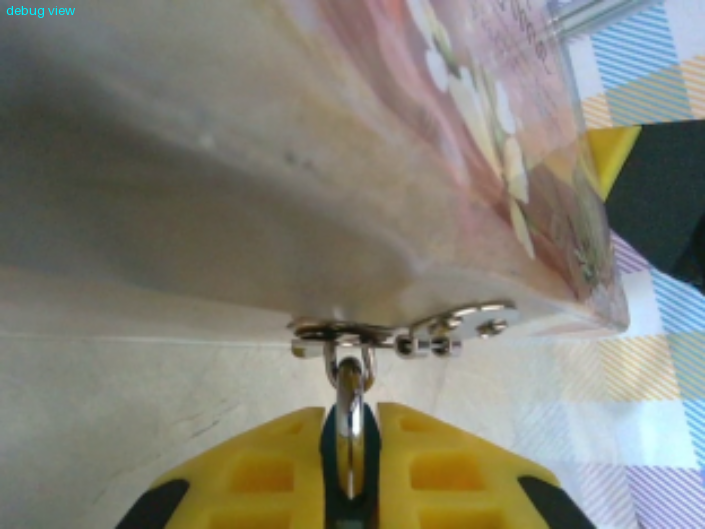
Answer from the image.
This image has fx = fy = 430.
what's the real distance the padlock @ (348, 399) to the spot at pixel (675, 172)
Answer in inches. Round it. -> About 6 inches, straight-line.
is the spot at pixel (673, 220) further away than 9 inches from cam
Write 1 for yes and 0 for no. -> 0
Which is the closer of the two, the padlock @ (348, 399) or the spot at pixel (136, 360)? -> The padlock @ (348, 399), I think.
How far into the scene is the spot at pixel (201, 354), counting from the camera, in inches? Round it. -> It's roughly 4 inches from the lens.
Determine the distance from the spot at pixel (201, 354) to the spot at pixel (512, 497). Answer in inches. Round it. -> It's about 3 inches.
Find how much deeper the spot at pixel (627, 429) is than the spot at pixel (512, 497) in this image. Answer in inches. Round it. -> The spot at pixel (627, 429) is farther by 21 inches.
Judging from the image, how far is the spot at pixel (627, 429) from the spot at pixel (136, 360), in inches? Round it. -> ~28 inches
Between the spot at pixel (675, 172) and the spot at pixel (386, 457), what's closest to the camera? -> The spot at pixel (386, 457) is nearer.
